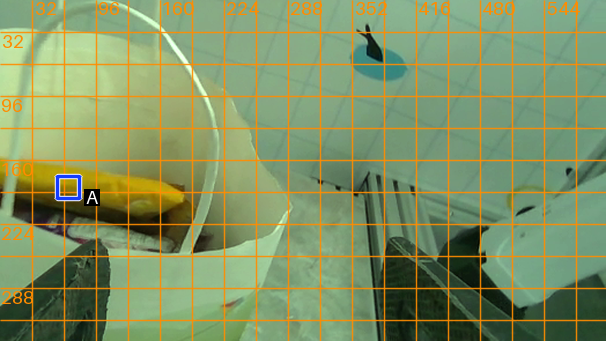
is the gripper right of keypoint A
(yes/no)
yes
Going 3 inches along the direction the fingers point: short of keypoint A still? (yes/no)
yes
